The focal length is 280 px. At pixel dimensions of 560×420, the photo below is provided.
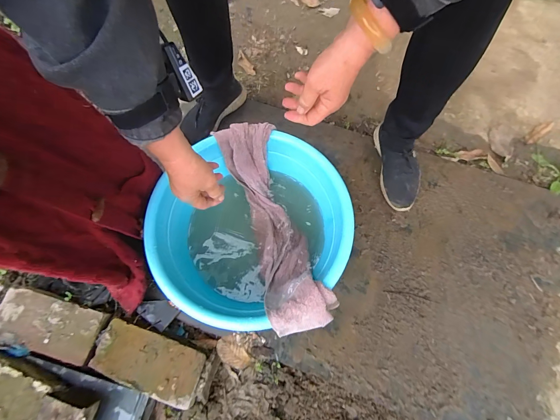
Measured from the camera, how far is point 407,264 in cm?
71.0

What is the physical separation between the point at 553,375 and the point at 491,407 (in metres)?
0.165

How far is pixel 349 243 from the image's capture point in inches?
21.58

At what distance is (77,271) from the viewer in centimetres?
46.4

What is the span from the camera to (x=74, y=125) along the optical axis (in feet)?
1.338

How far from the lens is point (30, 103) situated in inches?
13.75

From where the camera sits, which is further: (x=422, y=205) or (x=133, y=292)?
(x=422, y=205)

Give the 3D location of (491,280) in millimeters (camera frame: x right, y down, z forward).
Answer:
(524, 175, 696)

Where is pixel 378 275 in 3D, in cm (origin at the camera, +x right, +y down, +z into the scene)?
(24.6, 16.3, 70.3)

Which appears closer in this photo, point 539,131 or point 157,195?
point 157,195

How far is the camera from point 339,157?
82.5 cm

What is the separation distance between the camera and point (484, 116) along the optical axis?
887 millimetres

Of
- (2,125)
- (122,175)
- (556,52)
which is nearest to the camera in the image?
(2,125)

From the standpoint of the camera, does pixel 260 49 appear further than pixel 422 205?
Yes

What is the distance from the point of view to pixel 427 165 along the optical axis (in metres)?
0.802

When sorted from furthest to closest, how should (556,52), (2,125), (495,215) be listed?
1. (556,52)
2. (495,215)
3. (2,125)

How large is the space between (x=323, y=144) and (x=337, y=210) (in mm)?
320

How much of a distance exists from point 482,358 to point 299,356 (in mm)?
414

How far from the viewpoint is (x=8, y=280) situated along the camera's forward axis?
2.641 ft

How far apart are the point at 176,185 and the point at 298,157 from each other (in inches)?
11.53

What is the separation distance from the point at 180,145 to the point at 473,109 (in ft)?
3.093

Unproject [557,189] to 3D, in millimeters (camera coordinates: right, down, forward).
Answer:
(777, -59, 786)

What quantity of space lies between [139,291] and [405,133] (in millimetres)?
711
